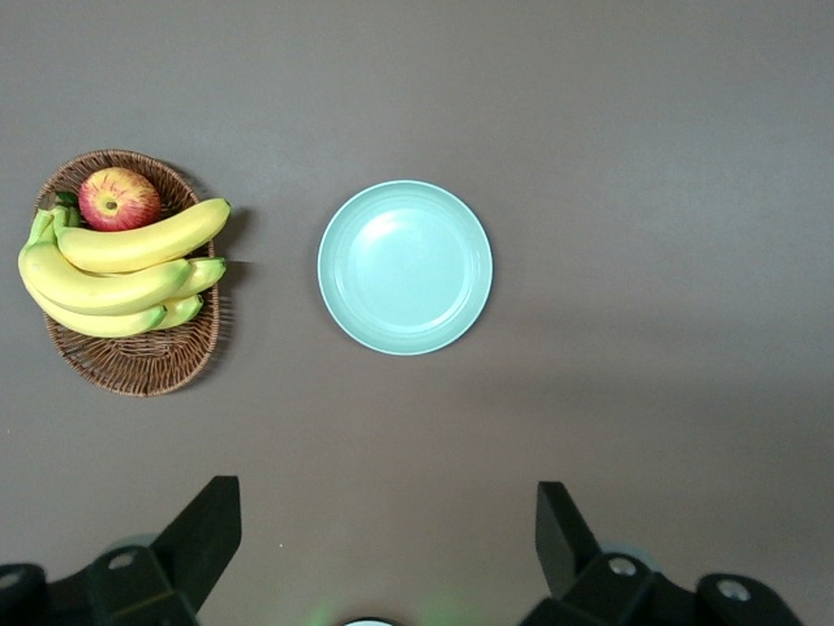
Along the viewing direction, how far away is the wicker basket?
(1) 60.5 centimetres (2) 39.4 centimetres
(1) 60.5 centimetres

the mint-green plate how wide
(1) 55.6 centimetres (2) 92.6 centimetres (3) 33.3 centimetres (4) 20.0 centimetres
(4) 20.0 centimetres

